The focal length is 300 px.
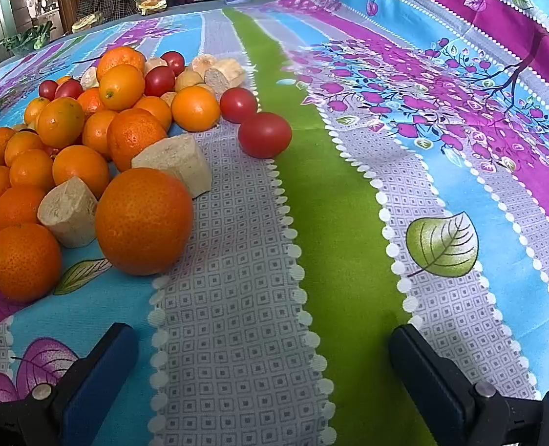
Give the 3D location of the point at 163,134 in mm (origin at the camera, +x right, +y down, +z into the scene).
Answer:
(-66, -54, 165)

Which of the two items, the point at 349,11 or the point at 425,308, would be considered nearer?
the point at 425,308

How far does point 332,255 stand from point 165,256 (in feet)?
0.222

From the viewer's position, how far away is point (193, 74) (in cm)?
22.9

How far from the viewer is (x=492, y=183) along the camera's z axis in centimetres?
16.7

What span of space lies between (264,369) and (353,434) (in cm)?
3.6

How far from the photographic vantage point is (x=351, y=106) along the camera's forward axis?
232 millimetres

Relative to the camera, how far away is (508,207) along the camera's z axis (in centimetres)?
15.0

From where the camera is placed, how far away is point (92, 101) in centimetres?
19.6

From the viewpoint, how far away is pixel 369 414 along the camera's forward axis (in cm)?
7.9

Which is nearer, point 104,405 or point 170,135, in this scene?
point 104,405

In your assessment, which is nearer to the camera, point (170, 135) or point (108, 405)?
point (108, 405)

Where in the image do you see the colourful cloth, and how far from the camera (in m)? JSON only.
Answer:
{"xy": [485, 190], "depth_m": 0.161}

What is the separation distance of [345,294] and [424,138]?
5.83 inches

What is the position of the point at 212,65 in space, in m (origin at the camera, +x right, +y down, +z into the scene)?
(-0.058, -0.152, 0.256)

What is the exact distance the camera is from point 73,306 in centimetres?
10.7

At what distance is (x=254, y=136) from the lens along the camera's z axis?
0.167m

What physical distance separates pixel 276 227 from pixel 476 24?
1.649 feet
